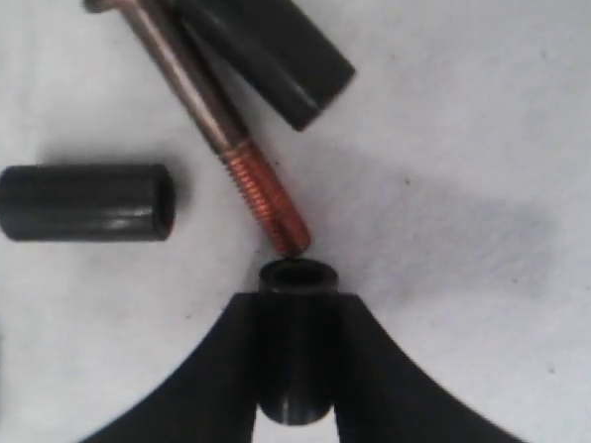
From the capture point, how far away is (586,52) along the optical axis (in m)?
0.104

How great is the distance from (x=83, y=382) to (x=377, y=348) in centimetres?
8.7

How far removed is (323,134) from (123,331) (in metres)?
0.073

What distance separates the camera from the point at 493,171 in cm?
11.3

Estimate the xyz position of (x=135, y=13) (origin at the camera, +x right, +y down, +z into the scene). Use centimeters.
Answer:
(-3.0, -4.0, 9.2)

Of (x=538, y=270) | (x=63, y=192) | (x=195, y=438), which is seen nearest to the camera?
(x=195, y=438)

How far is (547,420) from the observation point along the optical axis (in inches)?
5.22

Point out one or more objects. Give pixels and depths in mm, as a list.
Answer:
- black sleeve [294, 381]: 104 mm
- copper bolt [213, 122]: 101 mm

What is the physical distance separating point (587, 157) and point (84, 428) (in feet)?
0.479

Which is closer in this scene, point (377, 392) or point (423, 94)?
point (377, 392)

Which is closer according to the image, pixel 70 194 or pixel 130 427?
pixel 130 427

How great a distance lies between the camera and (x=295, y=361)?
103 mm

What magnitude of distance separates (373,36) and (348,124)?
0.77 inches

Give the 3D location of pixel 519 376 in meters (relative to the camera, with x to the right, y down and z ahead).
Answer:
(0.057, 0.040, 0.129)

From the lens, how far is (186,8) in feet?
0.296

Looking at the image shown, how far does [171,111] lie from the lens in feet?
0.367

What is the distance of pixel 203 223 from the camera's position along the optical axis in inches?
4.73

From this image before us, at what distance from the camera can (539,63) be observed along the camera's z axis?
0.105 metres
